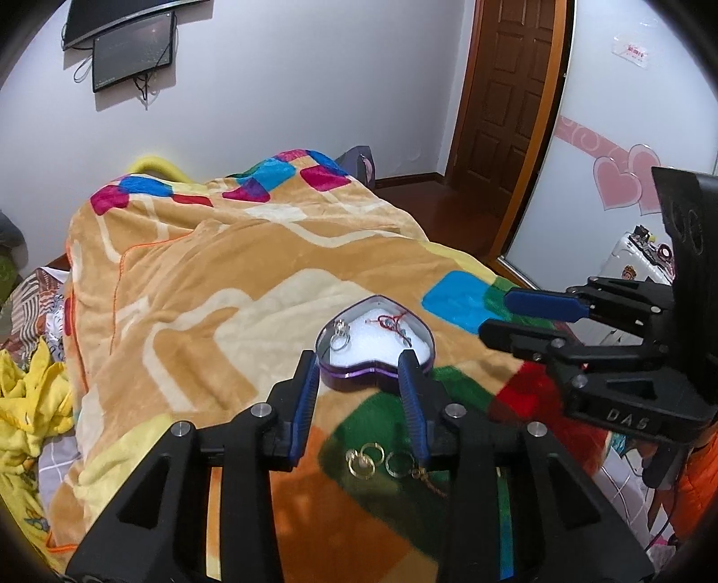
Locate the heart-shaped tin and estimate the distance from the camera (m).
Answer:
(376,354), 0.233 m

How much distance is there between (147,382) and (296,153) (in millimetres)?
725

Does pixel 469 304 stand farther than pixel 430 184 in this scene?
No

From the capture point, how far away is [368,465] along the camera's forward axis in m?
0.18

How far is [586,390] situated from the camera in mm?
72

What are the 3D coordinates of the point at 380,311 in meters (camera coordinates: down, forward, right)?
(0.021, 0.272, 0.021)

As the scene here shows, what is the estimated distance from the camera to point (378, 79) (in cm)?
134.7

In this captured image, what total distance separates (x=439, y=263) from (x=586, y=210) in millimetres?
963

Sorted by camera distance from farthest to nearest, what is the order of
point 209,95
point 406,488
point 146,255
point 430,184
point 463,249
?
point 430,184 > point 463,249 > point 209,95 > point 146,255 > point 406,488

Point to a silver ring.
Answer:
[339,339]

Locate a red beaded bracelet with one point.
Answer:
(395,324)

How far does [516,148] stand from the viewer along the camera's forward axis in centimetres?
146.6

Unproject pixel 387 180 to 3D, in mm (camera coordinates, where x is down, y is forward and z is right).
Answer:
(-824, 1960, 208)

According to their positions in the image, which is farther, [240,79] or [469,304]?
[240,79]

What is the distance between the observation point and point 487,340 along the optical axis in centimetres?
14.3

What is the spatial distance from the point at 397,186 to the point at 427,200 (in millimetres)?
279

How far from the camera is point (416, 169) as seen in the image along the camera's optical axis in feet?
6.73

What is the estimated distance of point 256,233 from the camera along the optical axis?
0.35m

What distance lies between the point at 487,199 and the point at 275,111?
1.58m

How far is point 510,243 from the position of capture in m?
1.21
